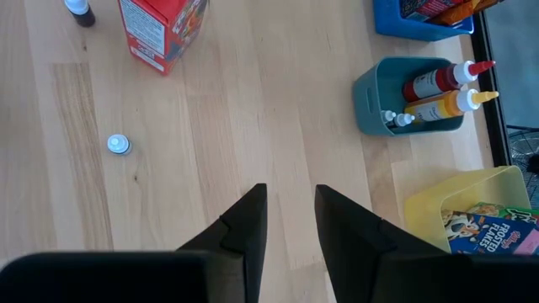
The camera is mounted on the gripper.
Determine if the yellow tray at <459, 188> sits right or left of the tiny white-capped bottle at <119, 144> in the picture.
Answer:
right
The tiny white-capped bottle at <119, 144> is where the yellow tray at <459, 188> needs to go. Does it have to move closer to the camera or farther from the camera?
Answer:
closer
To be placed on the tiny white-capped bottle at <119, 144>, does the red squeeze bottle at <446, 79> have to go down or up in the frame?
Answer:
down
